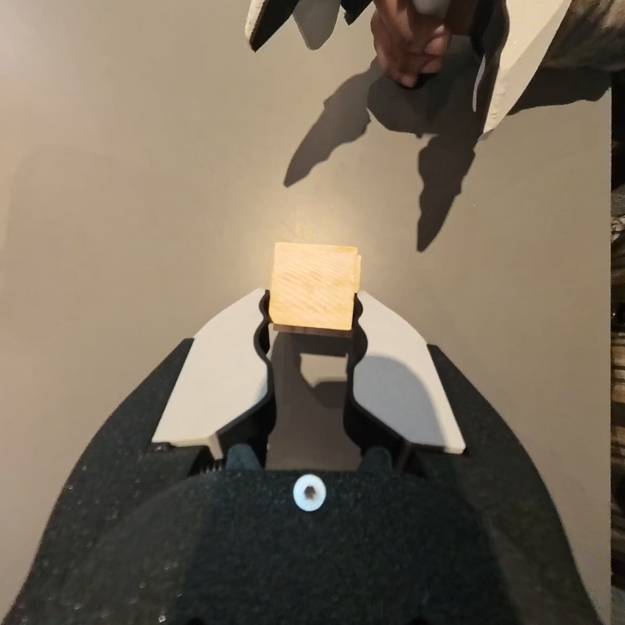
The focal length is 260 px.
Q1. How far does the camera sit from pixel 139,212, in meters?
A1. Approximately 0.220 meters.

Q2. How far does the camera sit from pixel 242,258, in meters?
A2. Approximately 0.215 meters.

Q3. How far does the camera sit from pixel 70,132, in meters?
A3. Approximately 0.226 meters.

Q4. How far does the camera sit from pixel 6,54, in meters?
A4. Approximately 0.232 meters.

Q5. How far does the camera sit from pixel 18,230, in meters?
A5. Approximately 0.223 meters.

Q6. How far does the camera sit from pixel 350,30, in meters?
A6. Approximately 0.221 meters.

